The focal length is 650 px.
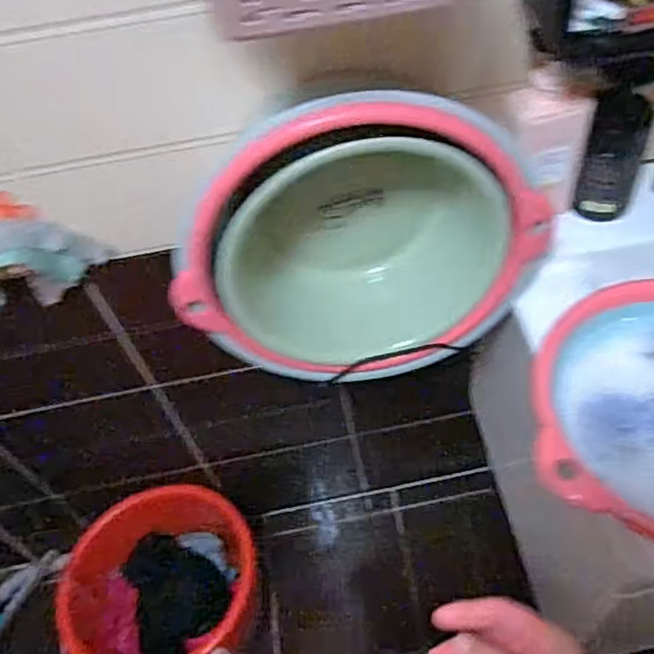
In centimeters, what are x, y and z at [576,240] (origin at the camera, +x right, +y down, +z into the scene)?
(33.1, -11.5, 83.5)

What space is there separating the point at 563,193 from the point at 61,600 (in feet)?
3.708

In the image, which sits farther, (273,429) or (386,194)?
(273,429)

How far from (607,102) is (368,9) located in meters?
0.408

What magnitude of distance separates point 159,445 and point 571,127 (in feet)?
3.551

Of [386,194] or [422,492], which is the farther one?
[422,492]

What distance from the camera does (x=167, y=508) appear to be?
1.422m

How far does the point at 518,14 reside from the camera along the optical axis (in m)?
0.649

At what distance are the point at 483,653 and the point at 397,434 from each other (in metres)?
0.967

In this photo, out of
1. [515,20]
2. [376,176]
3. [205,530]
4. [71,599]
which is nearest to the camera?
[515,20]

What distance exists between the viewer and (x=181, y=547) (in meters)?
1.422

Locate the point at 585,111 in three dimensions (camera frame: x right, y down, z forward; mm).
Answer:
(291, -242, 704)

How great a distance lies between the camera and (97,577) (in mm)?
1327

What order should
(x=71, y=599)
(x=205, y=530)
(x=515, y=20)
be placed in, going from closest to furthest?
1. (x=515, y=20)
2. (x=71, y=599)
3. (x=205, y=530)

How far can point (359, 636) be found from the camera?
1453 millimetres

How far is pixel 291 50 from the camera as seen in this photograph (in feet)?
2.203

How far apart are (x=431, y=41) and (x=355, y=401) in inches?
32.09

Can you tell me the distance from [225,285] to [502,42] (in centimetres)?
38.8

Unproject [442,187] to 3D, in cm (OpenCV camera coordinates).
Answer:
(14.2, -16.9, 77.1)

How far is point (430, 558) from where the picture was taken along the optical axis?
147.1 centimetres

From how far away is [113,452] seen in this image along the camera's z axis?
140.2 cm

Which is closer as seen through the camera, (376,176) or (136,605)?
(376,176)

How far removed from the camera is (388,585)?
147.8 cm
